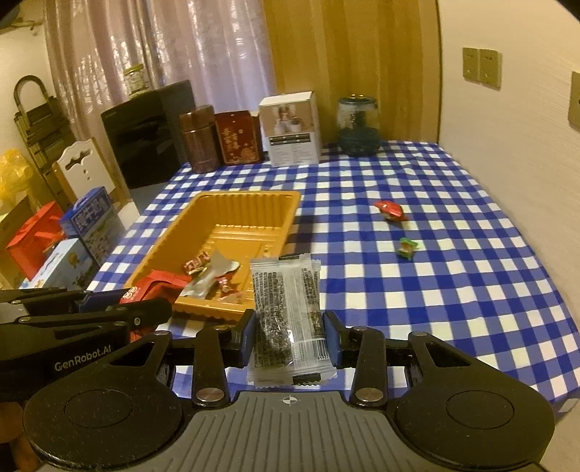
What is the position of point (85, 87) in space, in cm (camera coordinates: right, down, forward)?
(-153.1, -123.7, 132.3)

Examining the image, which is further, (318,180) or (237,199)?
(318,180)

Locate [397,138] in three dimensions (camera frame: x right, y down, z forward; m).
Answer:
(0.349, -0.361, 0.765)

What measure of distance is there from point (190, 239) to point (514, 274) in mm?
567

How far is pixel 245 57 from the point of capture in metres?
1.28

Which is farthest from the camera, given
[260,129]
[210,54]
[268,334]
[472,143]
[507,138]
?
[210,54]

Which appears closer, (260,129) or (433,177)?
(433,177)

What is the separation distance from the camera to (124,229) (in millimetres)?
1022

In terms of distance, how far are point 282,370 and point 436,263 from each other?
0.34 metres

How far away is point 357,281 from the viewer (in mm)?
378

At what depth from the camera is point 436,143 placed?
74.7 cm

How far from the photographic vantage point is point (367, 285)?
369mm

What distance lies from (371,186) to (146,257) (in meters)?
0.47

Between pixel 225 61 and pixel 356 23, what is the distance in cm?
109.2

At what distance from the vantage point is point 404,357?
8.0 centimetres

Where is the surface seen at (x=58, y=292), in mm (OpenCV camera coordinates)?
(-165, 29, 141)

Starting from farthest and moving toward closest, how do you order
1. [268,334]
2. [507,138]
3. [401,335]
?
1. [507,138]
2. [401,335]
3. [268,334]

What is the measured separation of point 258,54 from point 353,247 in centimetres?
141.7

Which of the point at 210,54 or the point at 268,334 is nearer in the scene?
the point at 268,334

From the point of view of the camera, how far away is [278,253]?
35.8 cm

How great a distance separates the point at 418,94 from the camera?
0.66m

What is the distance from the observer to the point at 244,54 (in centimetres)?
126.6

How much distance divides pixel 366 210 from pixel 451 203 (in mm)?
194
